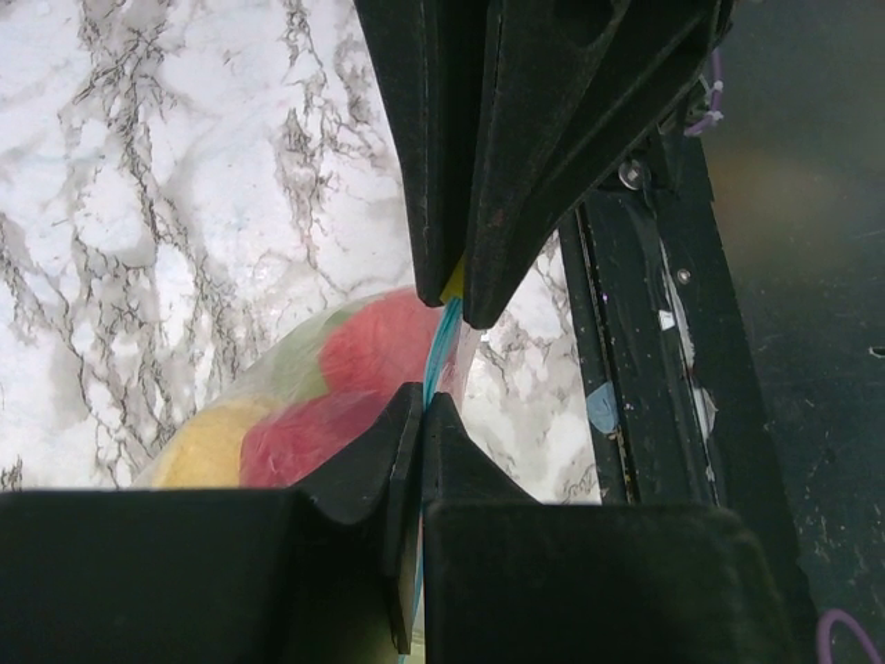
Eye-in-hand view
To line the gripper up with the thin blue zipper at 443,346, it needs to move 6 millimetres to the right.
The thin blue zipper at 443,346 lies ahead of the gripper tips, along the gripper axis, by 5 millimetres.
